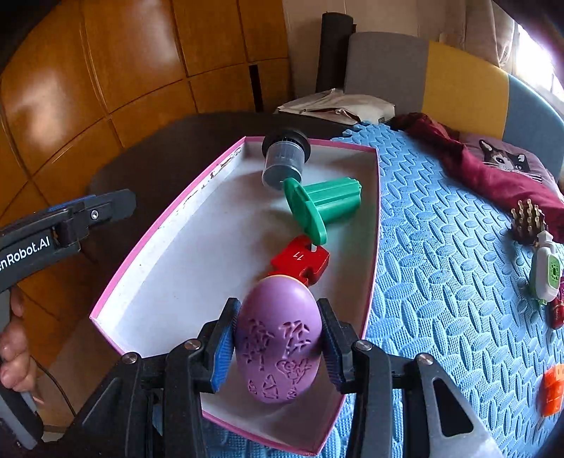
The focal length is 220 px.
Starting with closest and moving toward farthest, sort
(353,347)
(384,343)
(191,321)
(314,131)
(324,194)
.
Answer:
1. (353,347)
2. (384,343)
3. (191,321)
4. (324,194)
5. (314,131)

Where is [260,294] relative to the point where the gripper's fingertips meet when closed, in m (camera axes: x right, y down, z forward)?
(-0.008, -0.016, -0.037)

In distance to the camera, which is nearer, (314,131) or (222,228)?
(222,228)

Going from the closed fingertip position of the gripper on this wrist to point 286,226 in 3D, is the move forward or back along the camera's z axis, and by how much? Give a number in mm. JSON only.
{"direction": "forward", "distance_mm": 69}

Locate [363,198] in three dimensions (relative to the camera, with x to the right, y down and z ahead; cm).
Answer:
(9.0, -4.9, 21.0)

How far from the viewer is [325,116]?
49.4cm

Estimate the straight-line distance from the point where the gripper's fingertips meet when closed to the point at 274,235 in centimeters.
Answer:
7.8

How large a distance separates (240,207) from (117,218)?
0.439 feet

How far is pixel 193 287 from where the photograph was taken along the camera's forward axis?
0.549 ft

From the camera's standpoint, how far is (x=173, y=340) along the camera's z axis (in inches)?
5.44

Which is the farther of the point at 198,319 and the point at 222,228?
the point at 222,228

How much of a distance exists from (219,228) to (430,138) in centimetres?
40.1

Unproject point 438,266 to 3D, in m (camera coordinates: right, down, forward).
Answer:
(0.145, 0.018, 0.155)

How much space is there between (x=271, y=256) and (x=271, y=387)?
0.353 ft

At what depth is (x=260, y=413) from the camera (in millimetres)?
102

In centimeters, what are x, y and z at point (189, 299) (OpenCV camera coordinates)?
(-7.1, 4.3, 16.0)

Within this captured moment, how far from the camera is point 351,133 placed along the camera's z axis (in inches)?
13.27

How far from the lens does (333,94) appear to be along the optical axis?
2.176 ft

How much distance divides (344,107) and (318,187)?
0.477m

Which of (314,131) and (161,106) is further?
(161,106)

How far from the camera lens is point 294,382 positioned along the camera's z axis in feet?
0.293

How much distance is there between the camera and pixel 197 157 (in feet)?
1.209

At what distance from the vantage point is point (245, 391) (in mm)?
113

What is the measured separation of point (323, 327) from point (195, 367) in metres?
0.060

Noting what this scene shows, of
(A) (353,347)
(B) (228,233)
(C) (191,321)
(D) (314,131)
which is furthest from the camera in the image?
(D) (314,131)

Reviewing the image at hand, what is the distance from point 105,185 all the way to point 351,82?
103.2 centimetres

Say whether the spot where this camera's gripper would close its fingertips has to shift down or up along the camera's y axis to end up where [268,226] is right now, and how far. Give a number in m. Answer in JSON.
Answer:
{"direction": "up", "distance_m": 0.054}
